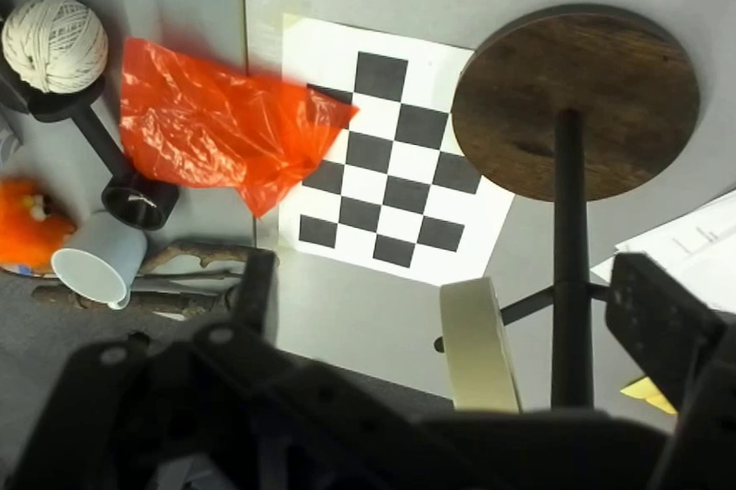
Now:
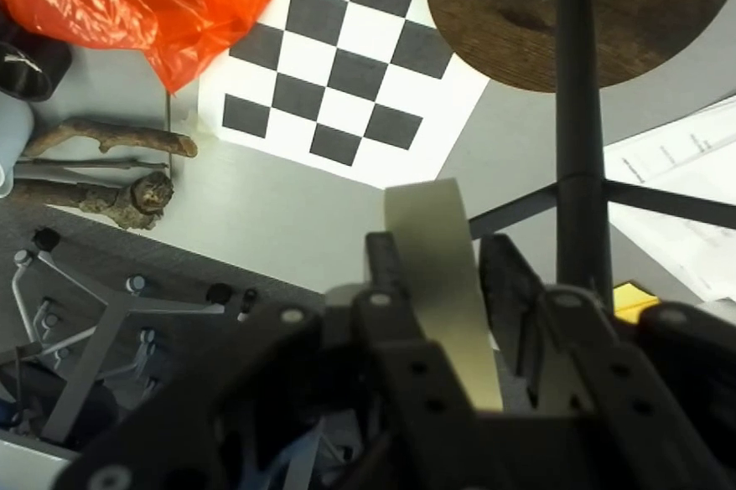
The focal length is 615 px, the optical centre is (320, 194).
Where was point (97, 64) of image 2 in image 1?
[199, 198]
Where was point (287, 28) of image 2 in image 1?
[346, 162]
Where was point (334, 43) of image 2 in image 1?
[385, 171]
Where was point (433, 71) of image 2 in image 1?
[468, 188]
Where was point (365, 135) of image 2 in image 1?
[418, 241]
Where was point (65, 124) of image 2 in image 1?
[172, 245]
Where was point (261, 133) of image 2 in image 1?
[332, 244]
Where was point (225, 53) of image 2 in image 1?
[299, 184]
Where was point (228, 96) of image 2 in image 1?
[303, 216]
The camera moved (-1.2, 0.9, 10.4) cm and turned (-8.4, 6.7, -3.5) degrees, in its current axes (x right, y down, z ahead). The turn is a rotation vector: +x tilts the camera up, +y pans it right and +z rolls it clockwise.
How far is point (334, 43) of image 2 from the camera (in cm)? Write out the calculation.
Same point in image 1: (385, 171)
Lens distortion: small
With the camera's turn undone = (385, 171) rotated by (8.4, -6.7, 3.5) degrees = (317, 82)
Shift in y = 82 - 43 = 39 px
Pixels from centre = 82 - 194 = -112 px
Depth = (focal length * move down - pixels from centre * move ahead) / shift = (615 * 0.9 - (-112) * 10.4) / 39 = (553.5 - (-1164.8)) / 39 = 1718.3 / 39 = 44.1 cm
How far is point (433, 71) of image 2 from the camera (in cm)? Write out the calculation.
Same point in image 1: (468, 188)
Lens distortion: small
With the camera's turn undone = (468, 188) rotated by (8.4, -6.7, 3.5) degrees = (398, 105)
Shift in x = 398 - 433 = -35 px
Pixels from centre = 398 - 320 = 78 px
Depth = (focal length * move right - pixels from centre * move ahead) / shift = (615 * (-1.2) - 78 * 10.4) / (-35) = (-738 - 811.2) / (-35) = -1549.2 / (-35) = 44.3 cm
